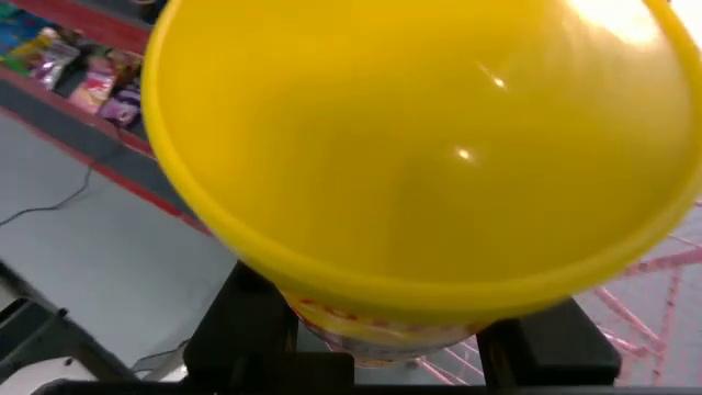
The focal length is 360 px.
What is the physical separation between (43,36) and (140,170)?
48.8 cm

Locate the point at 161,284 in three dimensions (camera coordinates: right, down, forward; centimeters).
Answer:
(-64.1, 29.2, 123.0)

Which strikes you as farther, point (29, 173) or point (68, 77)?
point (29, 173)

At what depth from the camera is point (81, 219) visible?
54.28 inches

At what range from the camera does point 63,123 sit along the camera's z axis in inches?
58.28

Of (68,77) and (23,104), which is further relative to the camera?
(23,104)

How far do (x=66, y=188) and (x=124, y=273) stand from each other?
1.704 ft

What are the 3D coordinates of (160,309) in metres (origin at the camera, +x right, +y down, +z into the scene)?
(-0.623, 0.365, 1.188)

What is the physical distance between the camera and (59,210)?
141.1cm

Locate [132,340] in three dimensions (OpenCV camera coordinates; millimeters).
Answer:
(-690, 449, 1143)

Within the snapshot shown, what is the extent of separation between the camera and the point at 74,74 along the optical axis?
1.060 m

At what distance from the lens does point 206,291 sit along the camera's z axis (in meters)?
1.222

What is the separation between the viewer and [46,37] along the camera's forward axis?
1116 millimetres

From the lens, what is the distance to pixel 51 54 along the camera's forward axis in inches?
42.65

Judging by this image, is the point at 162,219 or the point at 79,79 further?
the point at 162,219

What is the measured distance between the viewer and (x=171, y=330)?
1157 mm

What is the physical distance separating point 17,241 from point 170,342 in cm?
77.2

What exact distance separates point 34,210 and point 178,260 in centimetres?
67.8

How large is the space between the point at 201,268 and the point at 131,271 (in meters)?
0.246

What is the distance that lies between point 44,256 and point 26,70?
0.659 meters

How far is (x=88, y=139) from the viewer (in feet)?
4.705
